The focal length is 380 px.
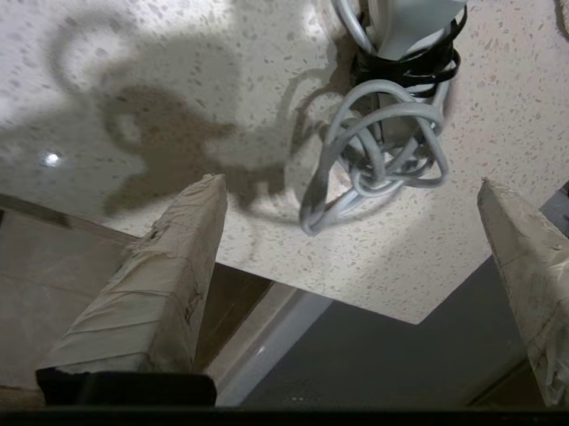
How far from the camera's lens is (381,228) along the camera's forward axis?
0.942 feet

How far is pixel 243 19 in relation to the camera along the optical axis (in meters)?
0.196

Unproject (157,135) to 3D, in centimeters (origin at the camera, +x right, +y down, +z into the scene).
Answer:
(-7.1, -4.4, 22.2)

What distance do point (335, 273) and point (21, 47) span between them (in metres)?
0.236

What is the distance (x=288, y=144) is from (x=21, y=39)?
0.139m

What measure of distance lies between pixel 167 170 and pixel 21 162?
2.91 inches

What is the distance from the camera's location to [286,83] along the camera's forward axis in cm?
21.7

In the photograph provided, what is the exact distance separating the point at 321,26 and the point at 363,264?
179 mm

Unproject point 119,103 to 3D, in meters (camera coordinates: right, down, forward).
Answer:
(-0.086, -0.058, 0.209)

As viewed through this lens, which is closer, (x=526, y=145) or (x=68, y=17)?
(x=68, y=17)

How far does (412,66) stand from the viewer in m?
0.175

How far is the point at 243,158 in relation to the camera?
0.779 ft

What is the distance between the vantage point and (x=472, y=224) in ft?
0.994

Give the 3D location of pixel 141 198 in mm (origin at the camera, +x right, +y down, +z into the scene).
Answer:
(-86, -9, 241)

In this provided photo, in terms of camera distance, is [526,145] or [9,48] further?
[526,145]

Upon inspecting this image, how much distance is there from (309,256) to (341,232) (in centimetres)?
3.1

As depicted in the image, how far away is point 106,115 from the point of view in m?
0.212

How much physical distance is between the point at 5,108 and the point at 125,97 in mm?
56

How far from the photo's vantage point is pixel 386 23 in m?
0.164

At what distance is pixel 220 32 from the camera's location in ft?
0.648
